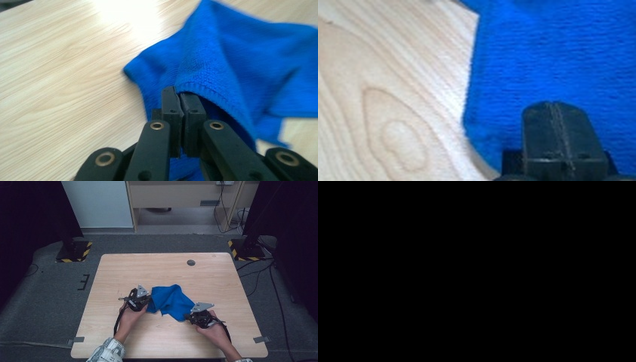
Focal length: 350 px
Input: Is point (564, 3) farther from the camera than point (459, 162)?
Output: yes
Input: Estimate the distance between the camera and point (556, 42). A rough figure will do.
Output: 140 millimetres
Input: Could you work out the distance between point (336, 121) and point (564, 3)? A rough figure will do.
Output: 104 millimetres
